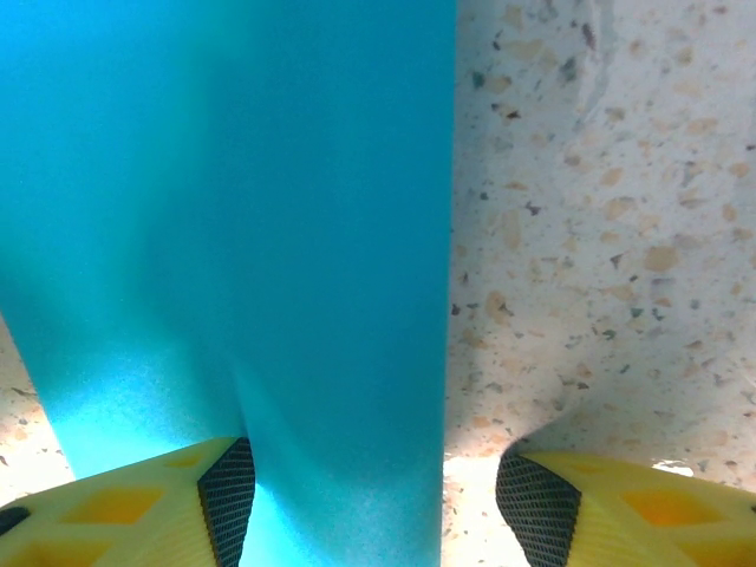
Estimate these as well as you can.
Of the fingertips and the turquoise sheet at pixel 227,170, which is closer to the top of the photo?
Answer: the turquoise sheet at pixel 227,170
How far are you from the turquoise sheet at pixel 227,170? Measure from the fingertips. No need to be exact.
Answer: 0.06 m
